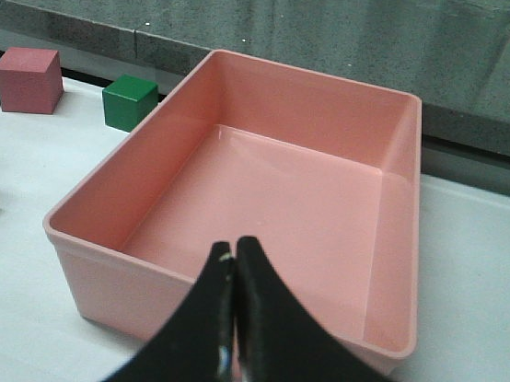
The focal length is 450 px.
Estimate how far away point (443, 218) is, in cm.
49.0
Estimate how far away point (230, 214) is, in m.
0.46
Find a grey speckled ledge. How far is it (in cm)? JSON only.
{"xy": [156, 4], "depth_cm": 63.8}
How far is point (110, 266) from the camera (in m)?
0.29
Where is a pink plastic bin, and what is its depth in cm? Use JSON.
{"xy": [296, 158], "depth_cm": 54.2}
